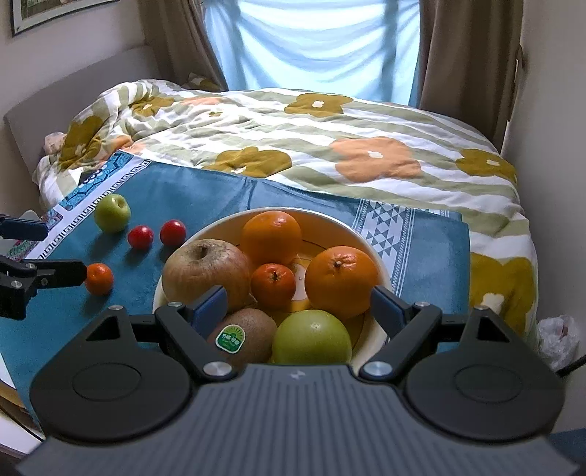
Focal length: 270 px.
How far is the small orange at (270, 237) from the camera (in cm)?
24.8
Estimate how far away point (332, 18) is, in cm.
116.3
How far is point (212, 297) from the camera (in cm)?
11.4
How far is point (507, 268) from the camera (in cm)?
42.8
